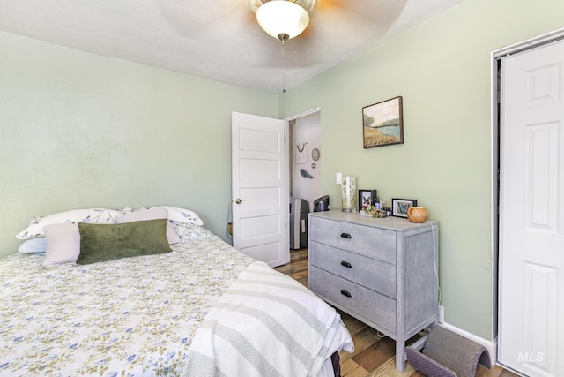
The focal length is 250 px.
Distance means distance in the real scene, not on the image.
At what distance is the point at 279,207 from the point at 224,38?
6.79 ft

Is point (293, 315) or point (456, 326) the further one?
point (456, 326)

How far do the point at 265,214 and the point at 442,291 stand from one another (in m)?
2.05

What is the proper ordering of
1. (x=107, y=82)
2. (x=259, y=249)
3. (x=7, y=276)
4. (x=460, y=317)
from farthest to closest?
(x=259, y=249)
(x=107, y=82)
(x=460, y=317)
(x=7, y=276)

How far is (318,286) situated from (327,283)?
0.41 feet

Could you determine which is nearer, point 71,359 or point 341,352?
point 71,359

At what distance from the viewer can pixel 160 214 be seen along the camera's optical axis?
229 centimetres

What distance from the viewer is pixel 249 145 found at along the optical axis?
3.16m

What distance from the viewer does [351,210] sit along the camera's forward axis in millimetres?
2373

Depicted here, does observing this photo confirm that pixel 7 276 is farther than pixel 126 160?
No

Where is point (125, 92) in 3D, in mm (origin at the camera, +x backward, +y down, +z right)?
(-2572, -984, -1603)

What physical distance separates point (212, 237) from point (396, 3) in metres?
2.33

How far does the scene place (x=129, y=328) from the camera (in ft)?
3.13

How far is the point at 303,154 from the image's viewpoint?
4.66 meters

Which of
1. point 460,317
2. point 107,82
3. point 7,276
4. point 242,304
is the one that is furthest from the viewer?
point 107,82

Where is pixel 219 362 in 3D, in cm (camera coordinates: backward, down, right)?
(-89, 62, -22)

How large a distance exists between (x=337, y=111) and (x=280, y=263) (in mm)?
2084

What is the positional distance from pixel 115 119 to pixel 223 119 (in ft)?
3.79

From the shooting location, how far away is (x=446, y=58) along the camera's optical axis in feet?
6.00

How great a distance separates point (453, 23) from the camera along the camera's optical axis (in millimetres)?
1787

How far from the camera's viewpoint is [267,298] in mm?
1132

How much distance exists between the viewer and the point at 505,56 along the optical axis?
1.58 m

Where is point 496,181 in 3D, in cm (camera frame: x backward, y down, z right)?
(-163, -5, 139)
